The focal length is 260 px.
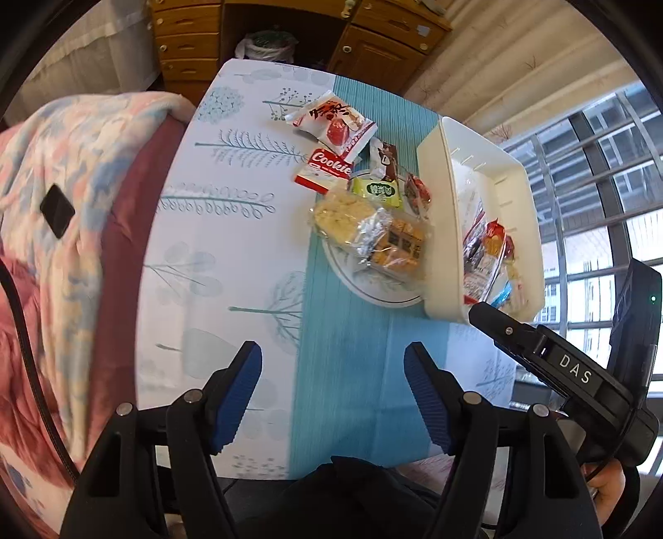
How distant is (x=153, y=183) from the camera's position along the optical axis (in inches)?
16.96

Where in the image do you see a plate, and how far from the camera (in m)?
(373, 286), 0.340 m

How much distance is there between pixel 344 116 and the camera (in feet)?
0.951

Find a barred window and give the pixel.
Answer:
(601, 207)

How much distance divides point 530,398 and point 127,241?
105.0 centimetres

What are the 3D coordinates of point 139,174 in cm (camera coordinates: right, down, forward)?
(-39.3, -22.0, 38.2)

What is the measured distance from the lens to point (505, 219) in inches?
17.25

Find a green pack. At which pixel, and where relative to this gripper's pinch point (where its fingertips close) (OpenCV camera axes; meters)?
[377, 191], offset (0.067, -0.161, 0.209)

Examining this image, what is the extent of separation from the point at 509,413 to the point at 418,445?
350 millimetres

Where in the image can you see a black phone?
(57, 210)

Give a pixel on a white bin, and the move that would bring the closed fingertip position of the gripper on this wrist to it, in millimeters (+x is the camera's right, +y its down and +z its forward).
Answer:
(439, 216), offset (153, -126, 195)

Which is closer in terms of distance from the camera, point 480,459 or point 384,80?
point 480,459

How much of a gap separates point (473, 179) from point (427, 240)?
0.799ft

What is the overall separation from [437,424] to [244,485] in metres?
0.331

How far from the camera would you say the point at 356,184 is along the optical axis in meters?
0.337

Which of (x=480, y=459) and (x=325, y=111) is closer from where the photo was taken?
(x=480, y=459)

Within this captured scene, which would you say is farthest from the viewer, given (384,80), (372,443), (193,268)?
(384,80)

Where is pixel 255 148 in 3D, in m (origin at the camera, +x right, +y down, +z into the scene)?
(-0.105, -0.186, 0.313)

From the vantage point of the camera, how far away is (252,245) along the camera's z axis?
11.82 inches

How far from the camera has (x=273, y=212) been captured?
312 mm

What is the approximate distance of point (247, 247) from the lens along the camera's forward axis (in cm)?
29.8

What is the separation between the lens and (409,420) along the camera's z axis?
1.100 feet
